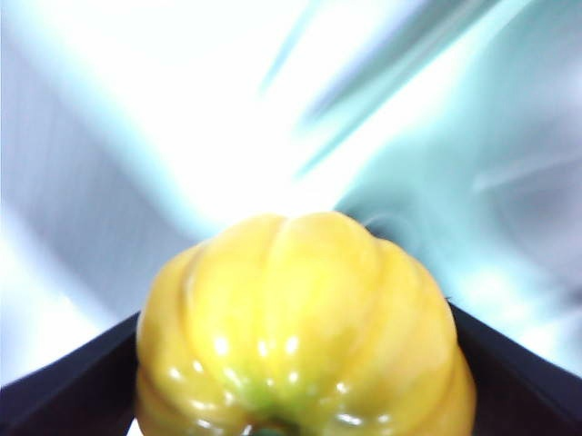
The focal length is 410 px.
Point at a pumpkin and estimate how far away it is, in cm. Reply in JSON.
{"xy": [304, 332], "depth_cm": 7.9}
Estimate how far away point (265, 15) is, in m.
0.16
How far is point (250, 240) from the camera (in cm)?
9.6
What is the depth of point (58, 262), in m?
0.30
